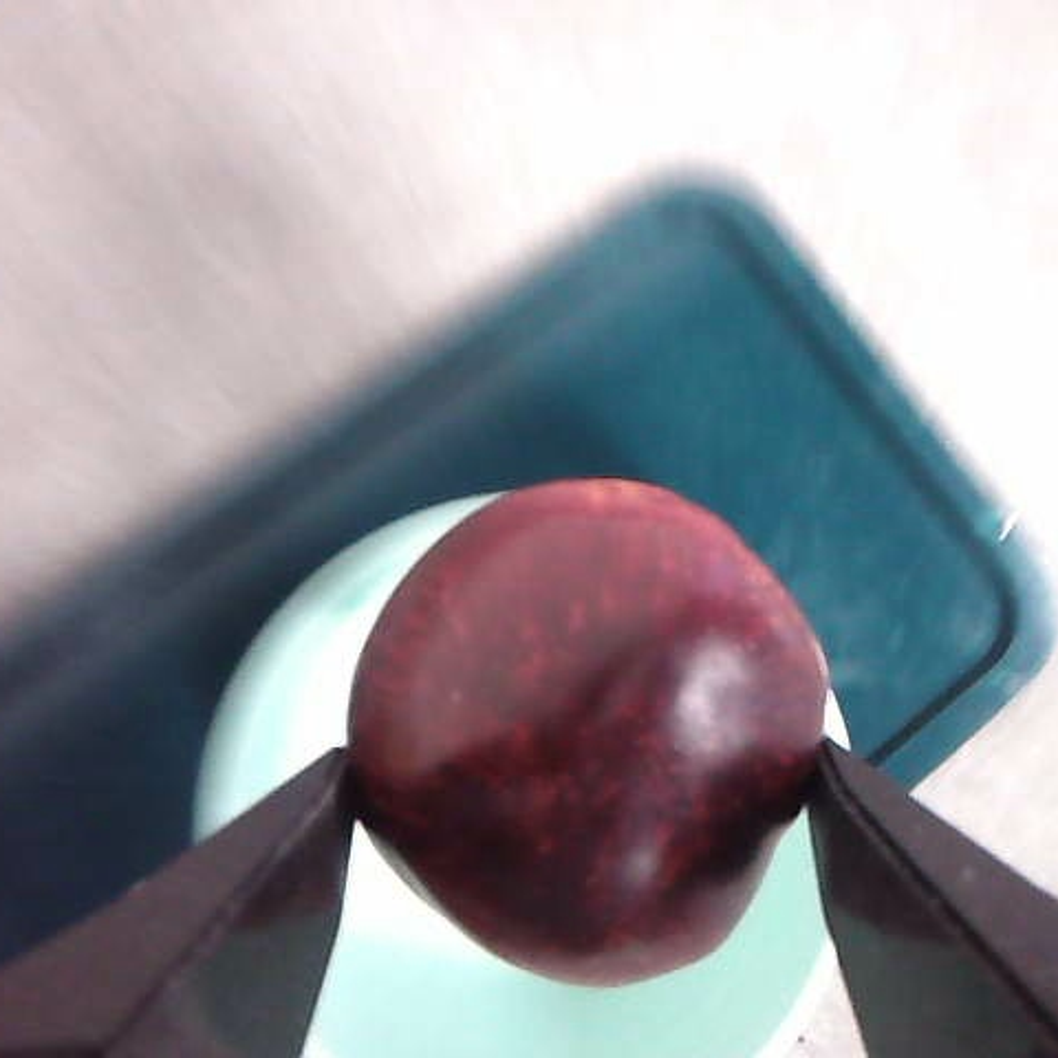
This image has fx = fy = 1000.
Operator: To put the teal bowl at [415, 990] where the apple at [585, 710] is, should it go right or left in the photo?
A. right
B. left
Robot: A
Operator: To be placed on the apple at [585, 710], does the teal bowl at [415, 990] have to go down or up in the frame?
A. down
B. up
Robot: B
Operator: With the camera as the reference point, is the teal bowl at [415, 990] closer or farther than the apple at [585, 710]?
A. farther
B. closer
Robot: A
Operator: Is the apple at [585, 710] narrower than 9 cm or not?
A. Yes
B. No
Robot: A
